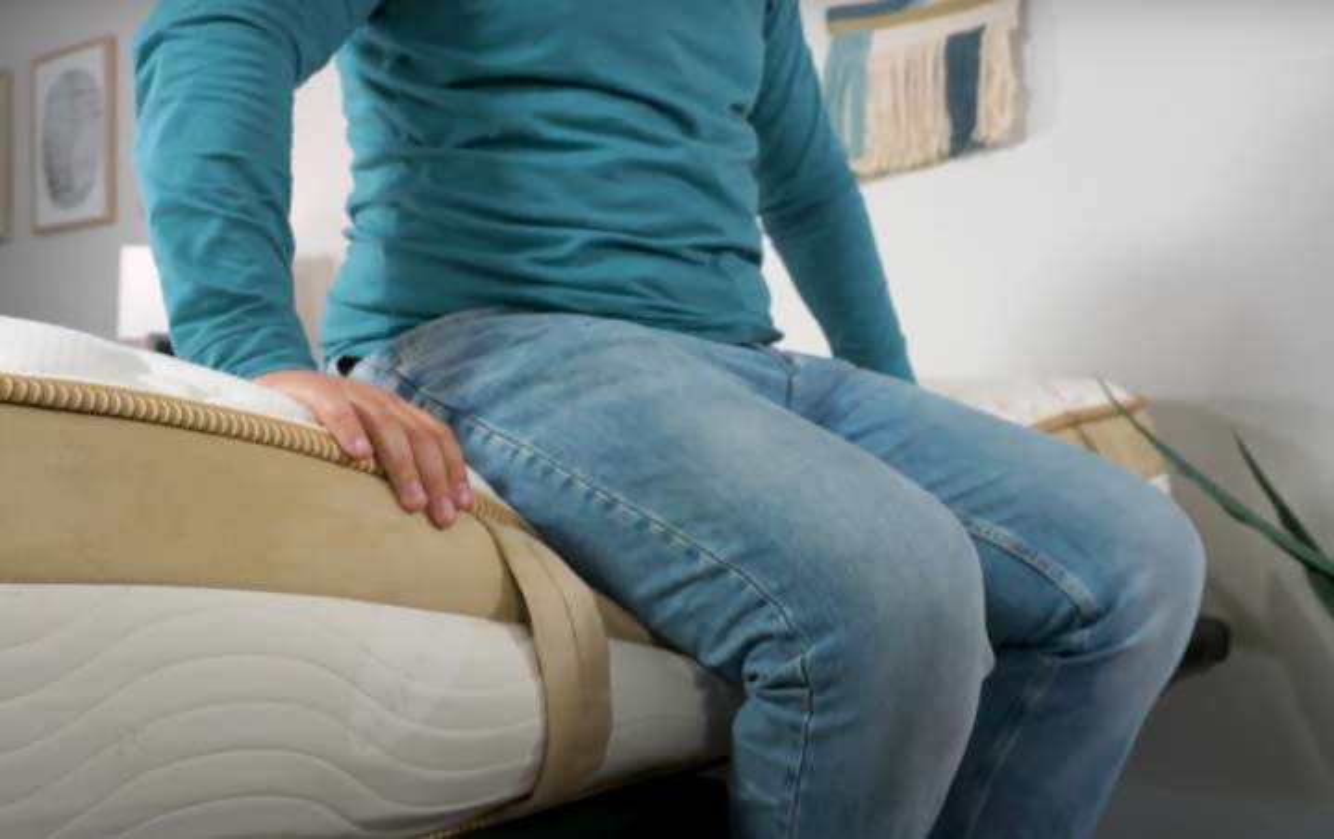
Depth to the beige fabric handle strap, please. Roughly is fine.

approx. 1.5 metres

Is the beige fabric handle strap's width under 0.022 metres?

no

